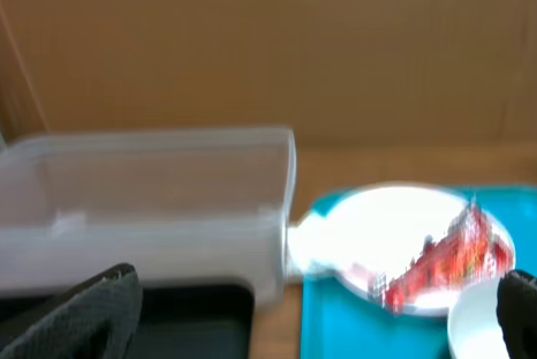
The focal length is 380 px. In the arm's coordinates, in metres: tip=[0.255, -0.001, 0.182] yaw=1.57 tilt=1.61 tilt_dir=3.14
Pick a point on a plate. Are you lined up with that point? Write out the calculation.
Plate: at (383, 221)
Going straight down, the gripper lands: below the image
Gap right in the image ≈ 0.069 m
Gap up in the image ≈ 0.286 m
Image right, in the arm's axes = (cos(yaw), sin(yaw)) = (cos(1.57), sin(1.57)) = (0.001, 1.000)
Image up, in the arm's axes = (-sin(yaw), cos(yaw)) = (-1.000, 0.001)
Move = gap right × image right + gap up × image up = 0.069 × (0.001, 1.000) + 0.286 × (-1.000, 0.001) = (-0.286, 0.069) m
Goal = tip + move = (0.255, -0.001) + (-0.286, 0.069) = (-0.031, 0.068) m
Distance to move = √((-0.286)² + 0.069²) = 0.294 m
Lined up (within 0.02 m)? 0.294 ≥ 0.02, so no
